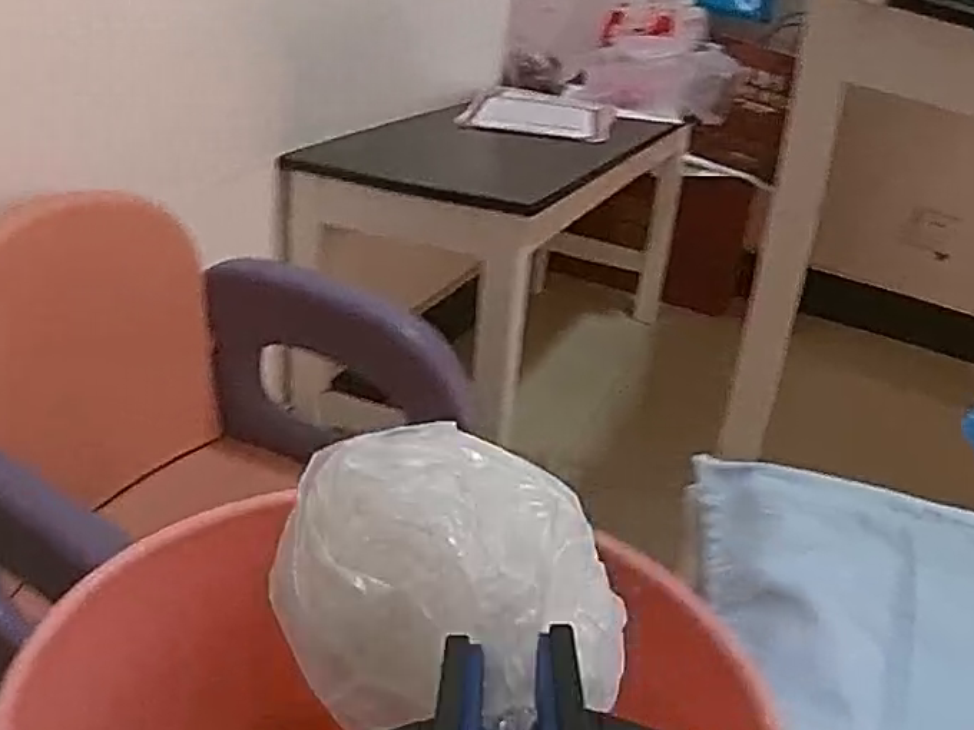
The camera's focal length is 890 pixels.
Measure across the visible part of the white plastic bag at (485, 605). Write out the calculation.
Actual span ~ 5.8 cm
Endpoints: (281, 541), (622, 648)
Span in pixels = sqrt((622 - 281)**2 + (648 - 541)**2) = 357 px
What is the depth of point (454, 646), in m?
0.114
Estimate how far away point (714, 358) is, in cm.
169.4
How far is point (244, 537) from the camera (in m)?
0.299
